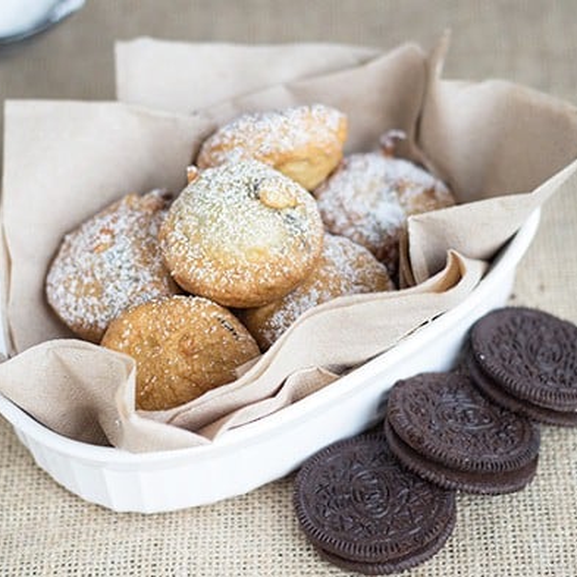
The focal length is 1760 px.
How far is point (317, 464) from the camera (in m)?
0.512
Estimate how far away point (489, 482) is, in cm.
49.9
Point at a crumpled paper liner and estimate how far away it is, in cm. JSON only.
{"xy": [156, 153], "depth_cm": 57.1}
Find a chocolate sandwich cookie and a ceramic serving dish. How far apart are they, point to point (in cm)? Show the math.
Chocolate sandwich cookie: at (370, 508), depth ≈ 49.6 cm
Ceramic serving dish: at (253, 439), depth ≈ 48.9 cm
Gap in the image plane ≈ 3.9 cm
Depth gap = 49.6 - 48.9 = 0.7 cm
Distance = √(gap in the image plane² + depth gap²) = √(3.9² + 0.7²) = 4.0 cm
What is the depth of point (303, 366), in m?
0.493
